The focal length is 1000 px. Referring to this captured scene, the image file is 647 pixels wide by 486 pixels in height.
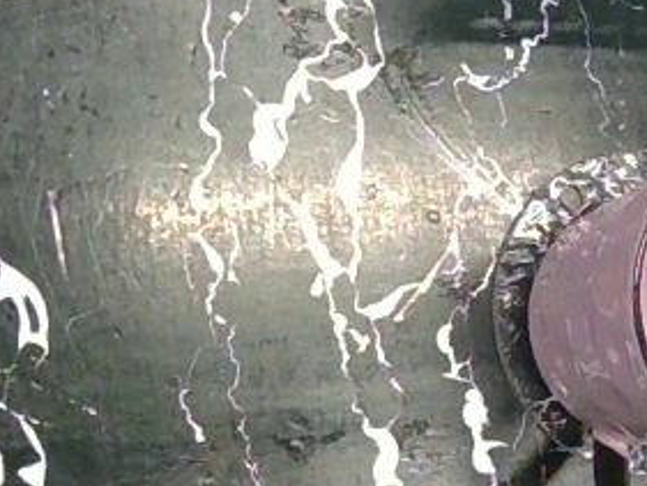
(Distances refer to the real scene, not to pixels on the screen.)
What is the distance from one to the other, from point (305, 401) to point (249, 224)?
0.058 metres

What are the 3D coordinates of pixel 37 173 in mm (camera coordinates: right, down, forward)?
(-80, -19, 317)

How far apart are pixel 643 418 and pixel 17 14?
21.5cm

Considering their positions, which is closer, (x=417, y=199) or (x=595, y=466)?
(x=595, y=466)

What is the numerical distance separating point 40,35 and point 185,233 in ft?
0.228

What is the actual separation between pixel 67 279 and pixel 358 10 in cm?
12.5

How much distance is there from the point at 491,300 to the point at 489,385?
0.029 meters

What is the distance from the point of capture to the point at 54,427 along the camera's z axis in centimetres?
30.7

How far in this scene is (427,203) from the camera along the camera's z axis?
0.337 metres

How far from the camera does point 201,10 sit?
33.3cm

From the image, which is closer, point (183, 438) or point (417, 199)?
point (183, 438)

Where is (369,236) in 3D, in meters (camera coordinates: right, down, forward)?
(0.016, -0.002, 0.332)

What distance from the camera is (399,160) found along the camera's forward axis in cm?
33.7

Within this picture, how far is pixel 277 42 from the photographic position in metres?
0.336

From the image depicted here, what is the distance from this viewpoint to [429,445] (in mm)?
325

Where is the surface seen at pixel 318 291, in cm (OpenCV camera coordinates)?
(0.0, 1.6, 32.6)

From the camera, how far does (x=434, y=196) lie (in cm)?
33.8

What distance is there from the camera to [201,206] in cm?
32.4

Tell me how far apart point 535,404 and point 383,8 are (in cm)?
14.2

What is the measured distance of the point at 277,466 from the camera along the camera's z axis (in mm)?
316
